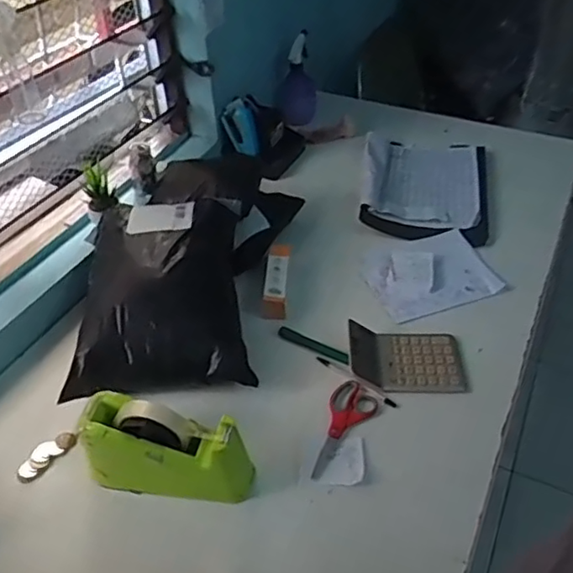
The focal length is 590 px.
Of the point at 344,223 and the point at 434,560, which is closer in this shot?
the point at 434,560

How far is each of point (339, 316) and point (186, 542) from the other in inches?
15.75

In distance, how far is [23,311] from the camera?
2.924 ft

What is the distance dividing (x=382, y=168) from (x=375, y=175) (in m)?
0.047

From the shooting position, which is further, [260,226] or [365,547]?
[260,226]

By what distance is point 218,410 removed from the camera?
0.821 m

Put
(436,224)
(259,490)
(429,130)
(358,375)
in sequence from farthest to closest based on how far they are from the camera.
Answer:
(429,130) → (436,224) → (358,375) → (259,490)

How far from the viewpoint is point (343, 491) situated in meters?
0.722

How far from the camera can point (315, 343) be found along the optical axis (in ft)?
2.934

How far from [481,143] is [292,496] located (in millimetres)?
902

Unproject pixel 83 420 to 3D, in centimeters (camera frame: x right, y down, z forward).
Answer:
(-23.9, 15.8, 69.3)

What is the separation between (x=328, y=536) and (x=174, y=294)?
0.379 meters

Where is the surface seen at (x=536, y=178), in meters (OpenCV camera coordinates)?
(0.499, -0.215, 1.174)

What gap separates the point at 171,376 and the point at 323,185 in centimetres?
53.2

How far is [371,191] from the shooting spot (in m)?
1.183

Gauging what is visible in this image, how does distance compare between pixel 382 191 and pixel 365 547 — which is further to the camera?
pixel 382 191

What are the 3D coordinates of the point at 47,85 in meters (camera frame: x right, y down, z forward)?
(-0.482, -0.406, 1.188)

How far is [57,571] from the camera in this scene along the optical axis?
66.3cm

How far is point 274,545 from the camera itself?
68.7cm

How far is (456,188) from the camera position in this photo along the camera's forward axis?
1.167m

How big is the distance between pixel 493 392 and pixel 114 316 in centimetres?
53.1

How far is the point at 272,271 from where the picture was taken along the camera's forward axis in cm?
96.9

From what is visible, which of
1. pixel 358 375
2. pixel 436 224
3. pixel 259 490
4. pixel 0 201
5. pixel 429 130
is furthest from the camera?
pixel 429 130
